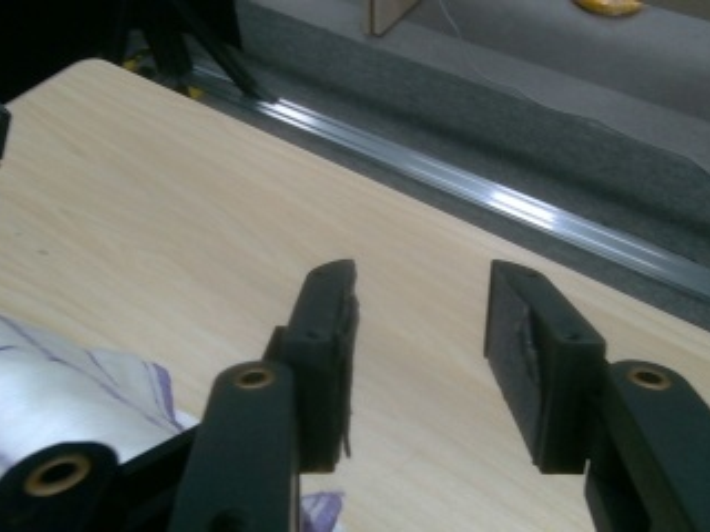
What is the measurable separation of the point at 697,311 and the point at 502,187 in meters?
0.527

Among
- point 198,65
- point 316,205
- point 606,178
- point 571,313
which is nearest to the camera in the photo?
point 571,313

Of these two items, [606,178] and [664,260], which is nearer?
[664,260]

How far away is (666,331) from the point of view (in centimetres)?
34.0

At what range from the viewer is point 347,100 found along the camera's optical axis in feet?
4.754

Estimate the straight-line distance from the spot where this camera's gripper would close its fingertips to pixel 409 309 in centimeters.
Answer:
24.8

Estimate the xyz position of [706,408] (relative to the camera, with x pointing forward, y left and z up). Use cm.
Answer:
(5.9, -4.5, -1.8)

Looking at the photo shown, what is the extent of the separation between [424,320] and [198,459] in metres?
0.306

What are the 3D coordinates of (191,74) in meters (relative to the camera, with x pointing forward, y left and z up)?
(1.522, 0.507, 0.599)

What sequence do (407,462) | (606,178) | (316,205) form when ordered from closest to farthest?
(407,462) → (316,205) → (606,178)

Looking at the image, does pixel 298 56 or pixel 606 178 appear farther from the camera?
pixel 298 56

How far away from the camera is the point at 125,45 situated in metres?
1.341

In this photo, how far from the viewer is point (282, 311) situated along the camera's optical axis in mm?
359

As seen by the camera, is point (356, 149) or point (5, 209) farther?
point (356, 149)

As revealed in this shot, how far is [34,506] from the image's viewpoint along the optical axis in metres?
0.052

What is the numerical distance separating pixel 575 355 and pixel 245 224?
36.1 centimetres

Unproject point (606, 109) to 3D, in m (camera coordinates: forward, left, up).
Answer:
(1.398, -0.751, 0.467)

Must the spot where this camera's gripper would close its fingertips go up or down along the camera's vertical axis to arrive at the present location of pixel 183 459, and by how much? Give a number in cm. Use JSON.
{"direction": "down", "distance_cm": 2.0}

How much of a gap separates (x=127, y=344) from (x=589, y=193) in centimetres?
119.1

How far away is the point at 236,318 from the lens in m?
0.358

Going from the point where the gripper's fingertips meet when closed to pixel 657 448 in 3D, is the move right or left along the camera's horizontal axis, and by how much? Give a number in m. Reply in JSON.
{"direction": "right", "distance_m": 0.020}

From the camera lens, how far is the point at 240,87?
1425mm

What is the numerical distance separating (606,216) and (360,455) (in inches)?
43.84

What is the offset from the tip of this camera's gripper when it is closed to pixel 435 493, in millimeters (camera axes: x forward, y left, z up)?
(176, -35, -130)

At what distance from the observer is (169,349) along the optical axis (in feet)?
1.135

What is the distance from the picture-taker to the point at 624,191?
48.24 inches

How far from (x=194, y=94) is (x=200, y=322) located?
1330 mm
